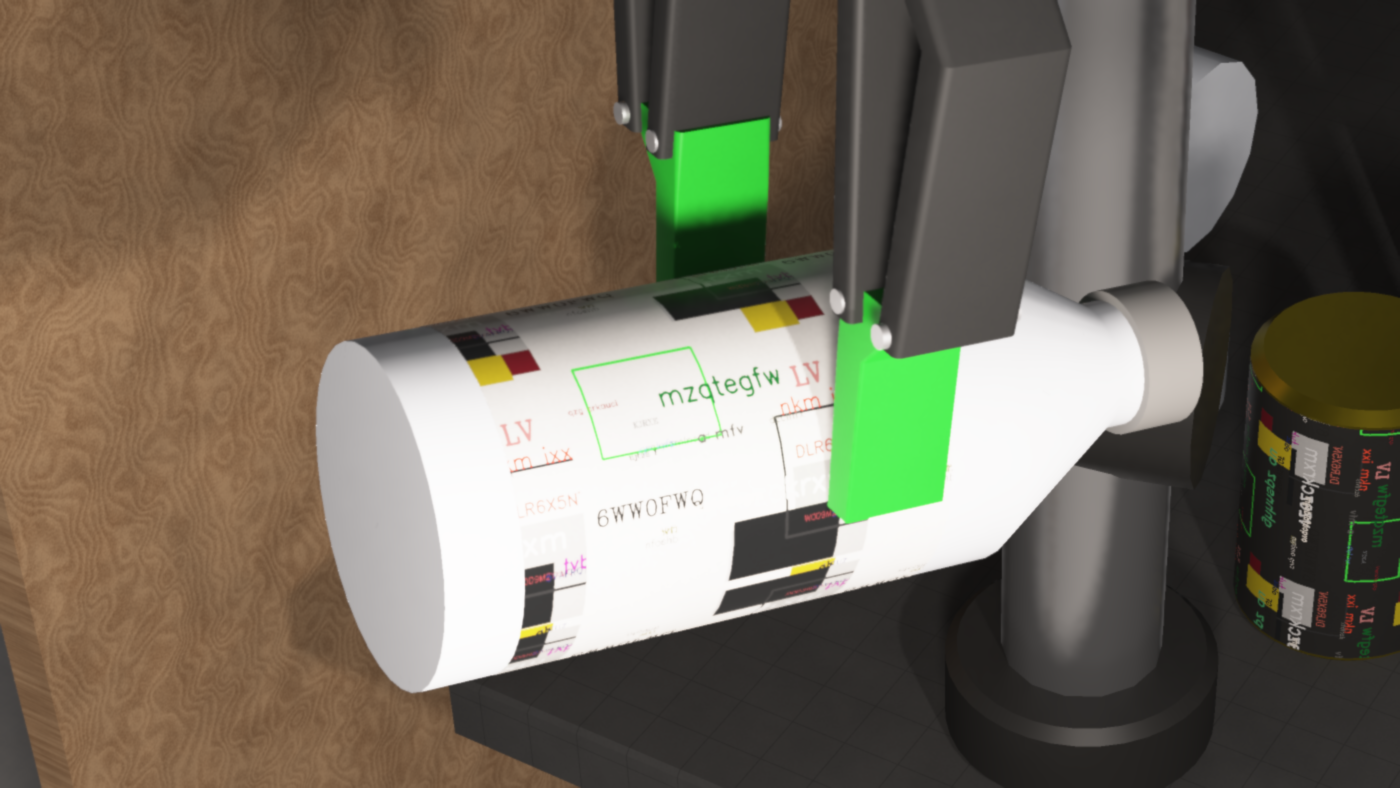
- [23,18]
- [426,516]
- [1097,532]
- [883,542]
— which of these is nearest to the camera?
[426,516]

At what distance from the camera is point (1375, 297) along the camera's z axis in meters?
1.051

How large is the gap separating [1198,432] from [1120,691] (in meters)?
0.114

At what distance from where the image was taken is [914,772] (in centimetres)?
103.6

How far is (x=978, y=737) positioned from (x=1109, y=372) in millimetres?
421

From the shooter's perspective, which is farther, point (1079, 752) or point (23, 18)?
point (23, 18)

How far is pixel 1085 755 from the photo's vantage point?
1.001 metres

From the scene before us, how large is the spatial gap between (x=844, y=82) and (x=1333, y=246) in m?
0.772

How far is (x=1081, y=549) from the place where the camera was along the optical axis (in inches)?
38.30

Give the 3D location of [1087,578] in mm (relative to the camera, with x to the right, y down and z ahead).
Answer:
(123, 59, 980)

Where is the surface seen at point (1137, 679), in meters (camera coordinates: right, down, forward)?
(0.144, 0.094, 1.014)

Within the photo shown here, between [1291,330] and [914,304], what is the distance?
53.6 centimetres

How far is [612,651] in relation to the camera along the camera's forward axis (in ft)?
3.580

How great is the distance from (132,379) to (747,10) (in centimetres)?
66.1

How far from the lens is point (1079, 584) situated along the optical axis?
3.221ft

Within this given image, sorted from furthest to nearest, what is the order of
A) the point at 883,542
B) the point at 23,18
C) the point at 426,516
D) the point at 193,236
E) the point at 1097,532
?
the point at 193,236 → the point at 23,18 → the point at 1097,532 → the point at 883,542 → the point at 426,516

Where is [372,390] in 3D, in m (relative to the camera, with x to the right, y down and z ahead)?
(-0.059, -0.001, 0.559)

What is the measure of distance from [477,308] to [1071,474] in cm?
51.1

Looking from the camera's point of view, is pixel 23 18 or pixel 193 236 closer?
pixel 23 18

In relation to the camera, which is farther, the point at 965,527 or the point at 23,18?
the point at 23,18

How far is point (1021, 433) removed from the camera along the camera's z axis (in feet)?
1.933

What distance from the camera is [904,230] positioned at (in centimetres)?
52.2

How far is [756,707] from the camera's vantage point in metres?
1.065
